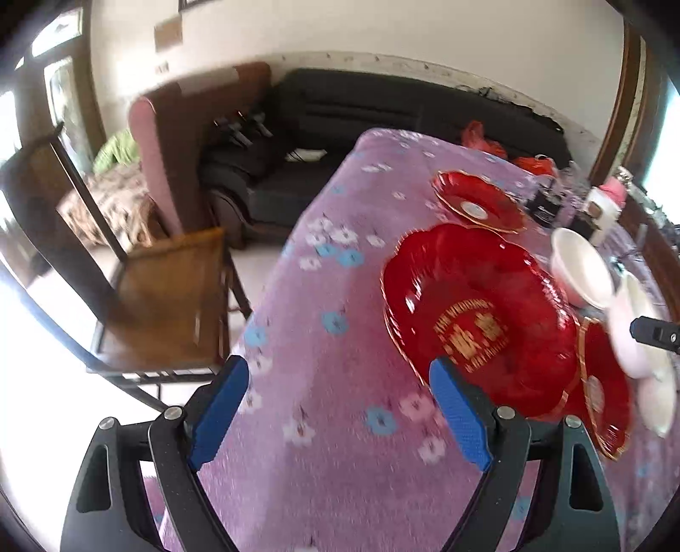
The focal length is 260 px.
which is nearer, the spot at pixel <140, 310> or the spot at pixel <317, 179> the spot at pixel <140, 310>
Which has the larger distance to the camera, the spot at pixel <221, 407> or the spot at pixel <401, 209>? the spot at pixel <401, 209>
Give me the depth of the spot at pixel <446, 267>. 25.6 cm
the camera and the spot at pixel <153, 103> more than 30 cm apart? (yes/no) yes
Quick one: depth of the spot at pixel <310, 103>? 122.3 cm
